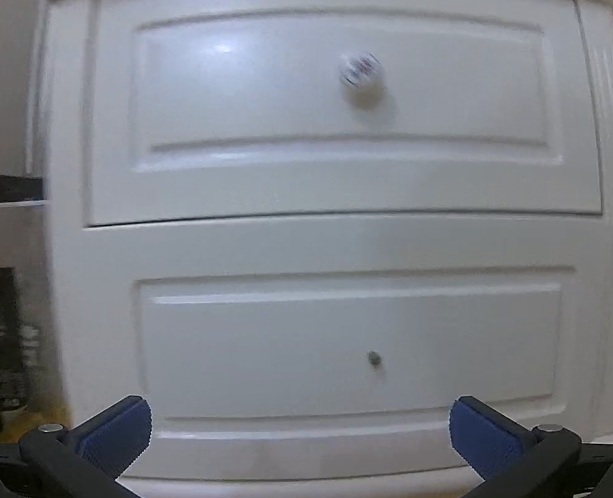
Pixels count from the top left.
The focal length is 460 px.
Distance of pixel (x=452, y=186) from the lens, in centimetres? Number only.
31.8
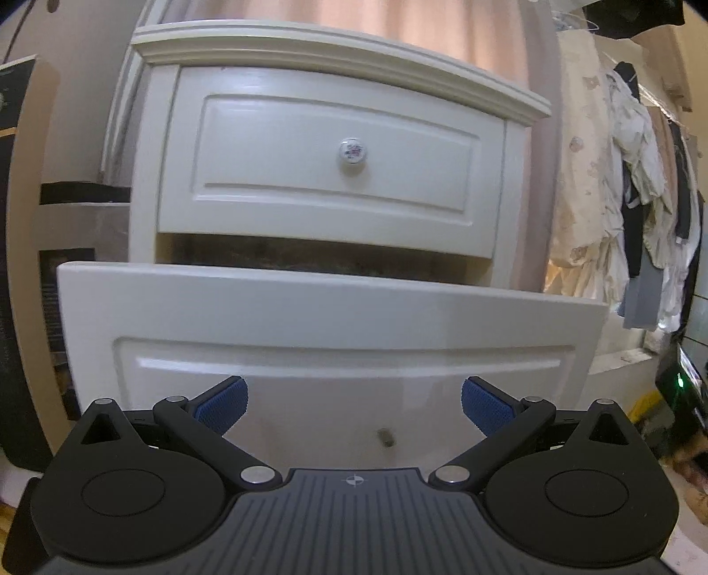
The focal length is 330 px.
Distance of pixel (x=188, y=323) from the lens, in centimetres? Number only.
15.3
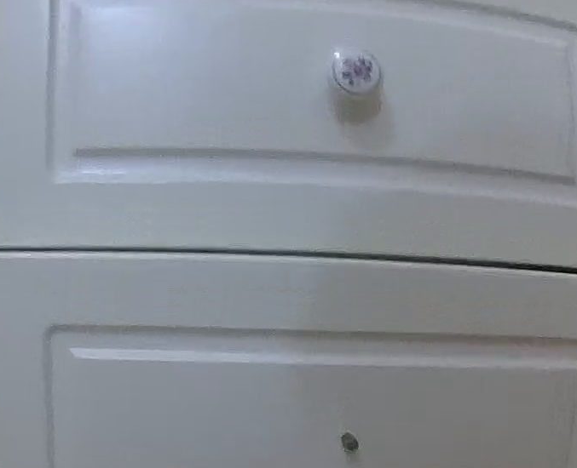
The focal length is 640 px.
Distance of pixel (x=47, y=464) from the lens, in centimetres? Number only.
31.0
